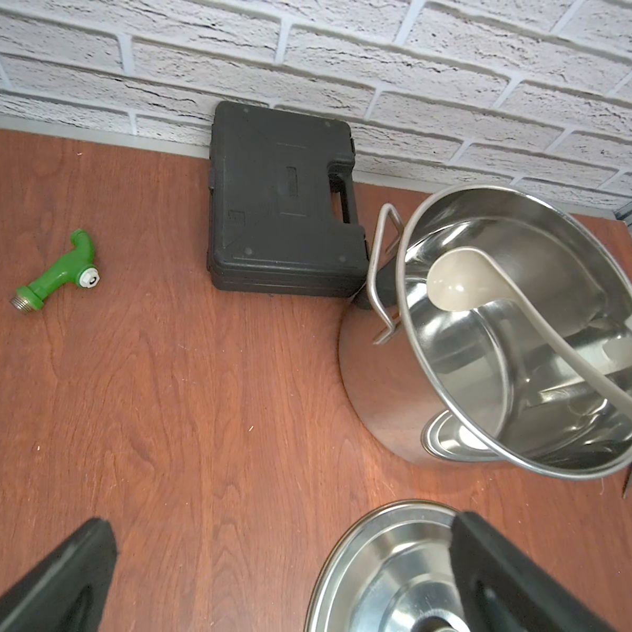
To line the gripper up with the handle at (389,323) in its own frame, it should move 8.6cm to the right and 4.3cm down.
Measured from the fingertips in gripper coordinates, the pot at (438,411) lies 12.3cm to the right, 9.9cm down and 16.3cm forward.
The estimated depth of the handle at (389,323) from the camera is 29.4cm.
